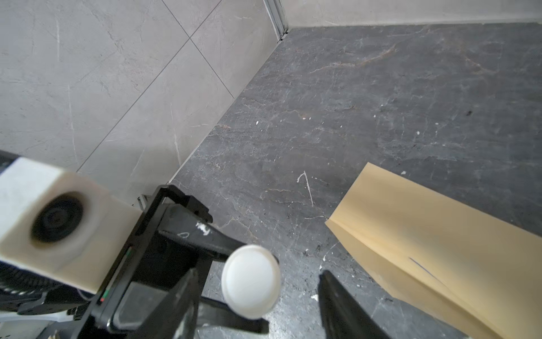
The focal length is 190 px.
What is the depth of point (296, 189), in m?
0.363
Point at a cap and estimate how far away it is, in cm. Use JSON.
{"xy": [250, 282], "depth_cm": 7.3}
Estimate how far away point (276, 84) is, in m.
0.538
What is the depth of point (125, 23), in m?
0.445
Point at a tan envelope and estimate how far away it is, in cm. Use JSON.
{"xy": [439, 234], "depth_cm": 23.8}
